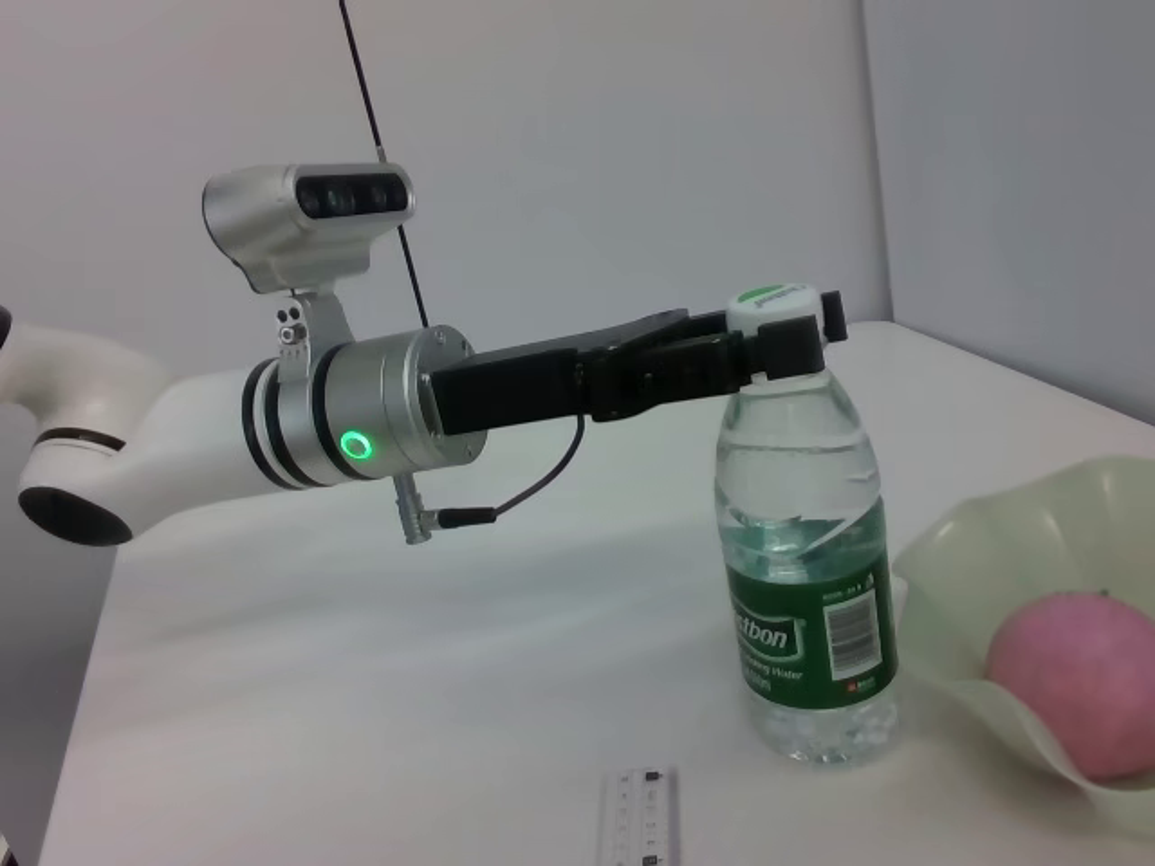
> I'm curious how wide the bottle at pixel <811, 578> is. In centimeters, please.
5.6
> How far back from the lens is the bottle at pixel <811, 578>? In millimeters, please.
381
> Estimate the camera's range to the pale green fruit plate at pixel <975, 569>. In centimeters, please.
44.7
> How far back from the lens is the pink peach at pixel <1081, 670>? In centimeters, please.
35.9
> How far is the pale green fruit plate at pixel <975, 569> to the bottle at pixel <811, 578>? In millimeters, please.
104
